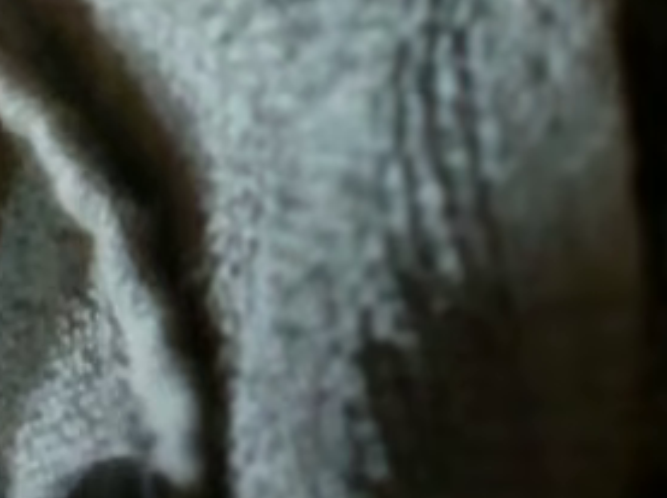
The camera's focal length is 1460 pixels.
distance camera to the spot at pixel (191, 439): 11.9 centimetres
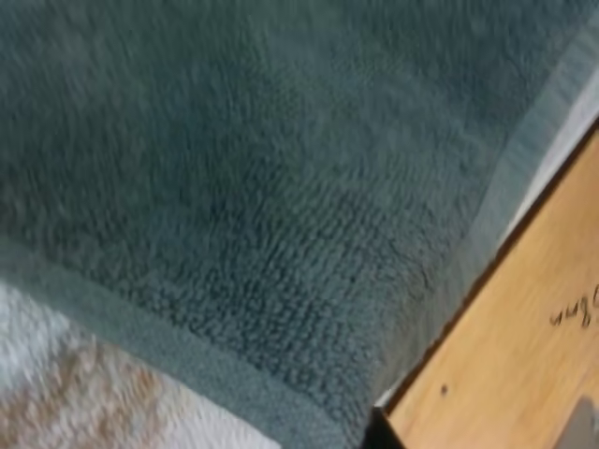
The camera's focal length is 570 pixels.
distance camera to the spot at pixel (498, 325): 27.9 centimetres
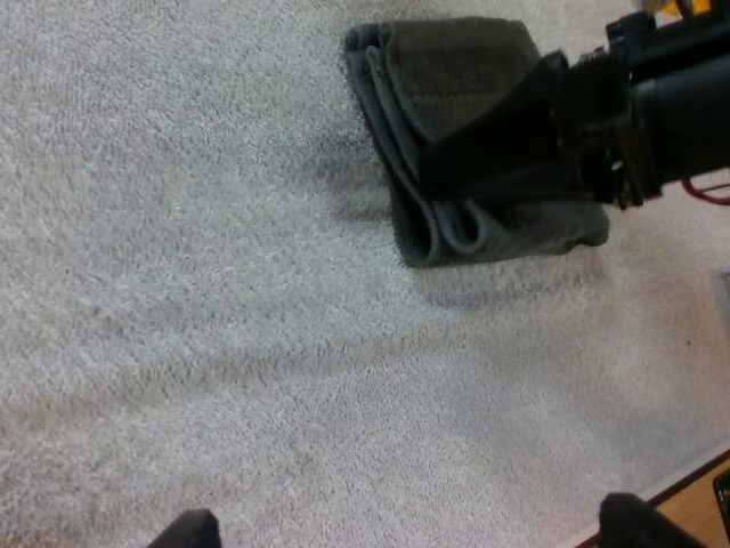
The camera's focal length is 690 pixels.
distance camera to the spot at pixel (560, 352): 41.6 centimetres
